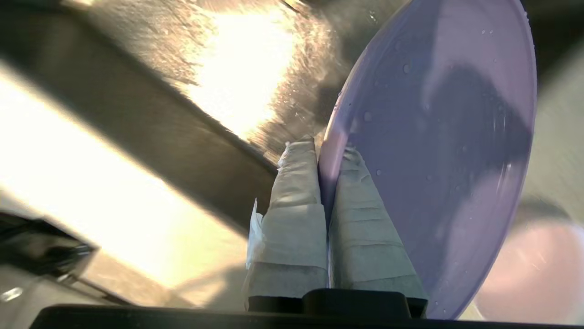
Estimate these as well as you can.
From the camera, how far is the point at [498, 292], in centimeters? Just the number.
31
If I'm looking through this camera, how far away is the point at [154, 225], in centimeters? Just the number.
29
how far between the point at [498, 292] and the point at [116, 246]
Answer in centimeters. Just the number.
40
What's the range from the camera to the point at [554, 117], in centimeters? Just the number.
27
i need the depth for the point at [116, 246]
Answer in centimeters. Just the number.
29
Is the point at [134, 194] more distant from the camera than 66 cm? (Y/N)
N.
Can you measure the point at [554, 117] to the point at [154, 225], in centimeters? Just the number.
39
If you stretched a string from the point at [487, 298] straight to the point at [134, 194], how long would it be, in centimeters? Just the number.
38
